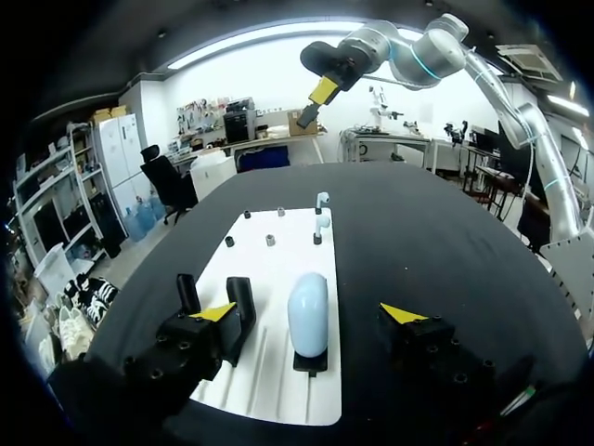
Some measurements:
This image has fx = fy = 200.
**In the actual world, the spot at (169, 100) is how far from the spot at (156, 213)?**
About 2.22 m.

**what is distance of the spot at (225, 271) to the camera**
About 0.21 m.

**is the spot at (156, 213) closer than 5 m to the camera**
Yes.

